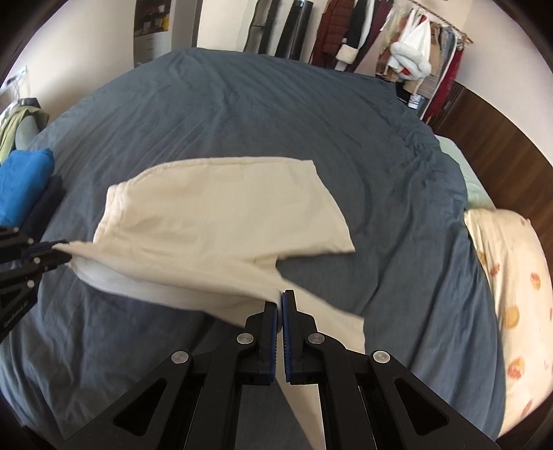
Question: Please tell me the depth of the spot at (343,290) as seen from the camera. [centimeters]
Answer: 28.9cm

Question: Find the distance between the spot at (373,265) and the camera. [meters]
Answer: 0.321m

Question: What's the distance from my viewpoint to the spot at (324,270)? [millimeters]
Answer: 301mm

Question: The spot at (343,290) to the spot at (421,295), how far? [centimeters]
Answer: 15.9cm

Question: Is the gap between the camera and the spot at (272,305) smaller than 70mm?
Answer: no

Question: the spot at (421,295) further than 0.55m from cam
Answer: no

